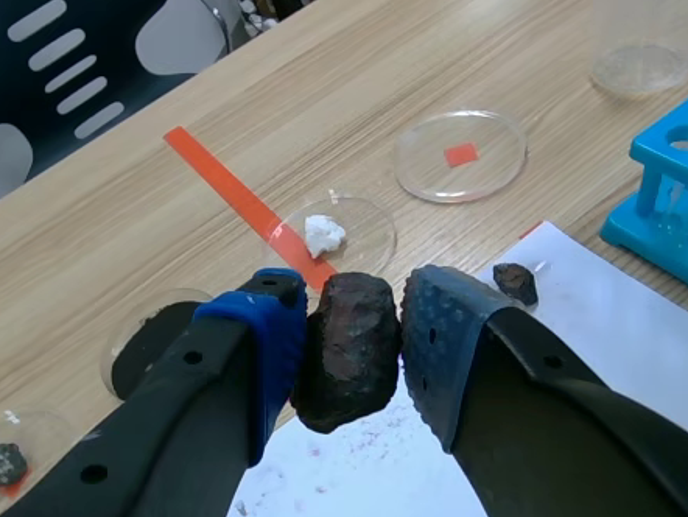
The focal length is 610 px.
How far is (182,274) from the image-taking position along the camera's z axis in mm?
434

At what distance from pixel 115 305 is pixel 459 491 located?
0.270 metres

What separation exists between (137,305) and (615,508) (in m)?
0.388

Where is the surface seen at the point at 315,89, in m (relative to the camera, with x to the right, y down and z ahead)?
(-0.026, -0.148, 0.547)

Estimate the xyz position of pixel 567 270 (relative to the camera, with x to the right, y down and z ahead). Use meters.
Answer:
(0.129, 0.007, 0.364)

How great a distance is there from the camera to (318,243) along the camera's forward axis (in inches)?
16.09

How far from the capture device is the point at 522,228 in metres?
0.394

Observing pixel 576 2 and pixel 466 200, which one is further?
pixel 576 2

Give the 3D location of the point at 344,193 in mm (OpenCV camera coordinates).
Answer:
(0, -47, 452)

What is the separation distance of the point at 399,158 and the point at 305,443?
0.752 ft

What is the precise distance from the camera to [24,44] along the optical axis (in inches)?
39.09

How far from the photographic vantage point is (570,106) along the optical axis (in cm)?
45.8

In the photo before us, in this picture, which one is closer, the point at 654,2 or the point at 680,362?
the point at 680,362

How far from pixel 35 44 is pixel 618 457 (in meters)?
1.147

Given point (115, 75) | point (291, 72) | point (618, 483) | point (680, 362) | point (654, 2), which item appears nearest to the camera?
point (618, 483)

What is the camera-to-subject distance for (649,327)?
0.329 m

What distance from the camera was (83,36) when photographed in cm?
106.3

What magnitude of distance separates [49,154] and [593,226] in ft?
3.394

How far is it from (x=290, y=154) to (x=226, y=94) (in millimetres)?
127

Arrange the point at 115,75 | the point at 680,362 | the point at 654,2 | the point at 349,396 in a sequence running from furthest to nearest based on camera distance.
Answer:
the point at 115,75
the point at 654,2
the point at 680,362
the point at 349,396

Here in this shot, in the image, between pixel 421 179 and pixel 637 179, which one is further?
pixel 421 179

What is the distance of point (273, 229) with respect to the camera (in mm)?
443

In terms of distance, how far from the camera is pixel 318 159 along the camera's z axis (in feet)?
1.587
